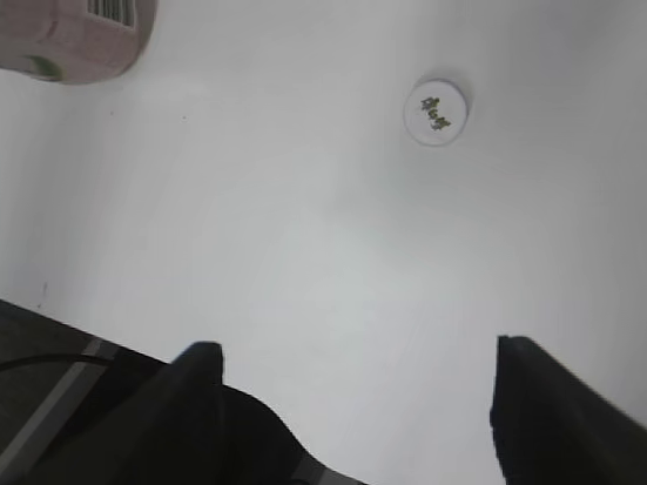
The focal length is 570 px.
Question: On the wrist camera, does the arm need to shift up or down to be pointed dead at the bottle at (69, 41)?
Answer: up

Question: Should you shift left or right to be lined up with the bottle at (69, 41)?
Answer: left

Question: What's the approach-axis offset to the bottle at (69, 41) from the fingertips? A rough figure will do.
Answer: around 16 cm

